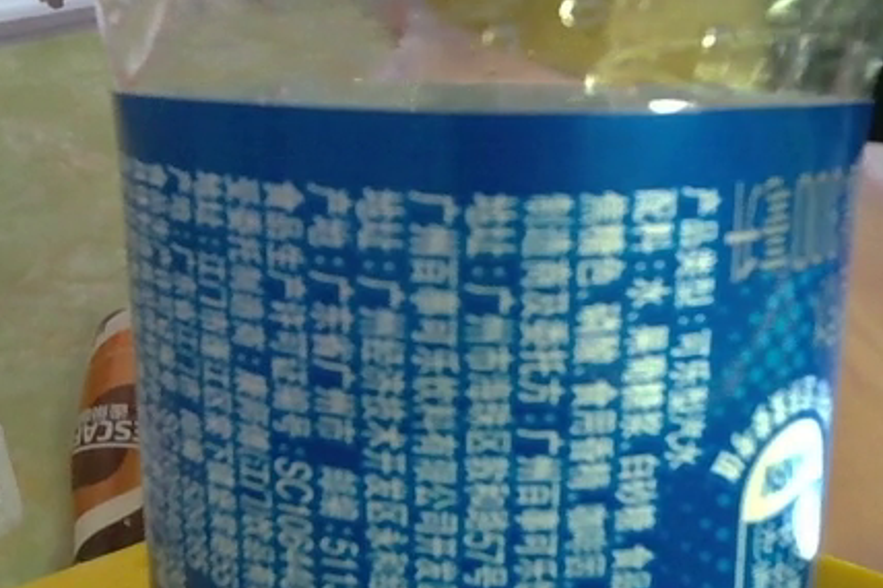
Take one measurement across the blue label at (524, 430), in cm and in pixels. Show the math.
True size ≈ 4.7 cm
Endpoints: (144, 427), (827, 433)
Size in the image = √((827 − 144)² + (433 − 427)²) = 683 px
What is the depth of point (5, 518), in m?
0.342
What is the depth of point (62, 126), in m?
0.542
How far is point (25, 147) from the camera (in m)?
0.518
